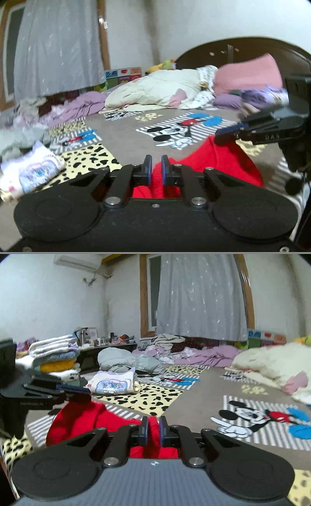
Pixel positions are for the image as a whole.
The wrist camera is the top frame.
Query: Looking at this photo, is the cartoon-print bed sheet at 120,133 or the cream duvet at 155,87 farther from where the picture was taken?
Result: the cream duvet
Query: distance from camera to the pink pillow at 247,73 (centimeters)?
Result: 89.2 cm
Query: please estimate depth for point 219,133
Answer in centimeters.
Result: 22.0 cm
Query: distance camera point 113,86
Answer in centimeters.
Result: 174.0 cm
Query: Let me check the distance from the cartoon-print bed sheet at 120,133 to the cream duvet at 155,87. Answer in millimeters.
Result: 530 mm
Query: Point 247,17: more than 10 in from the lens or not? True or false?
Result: true
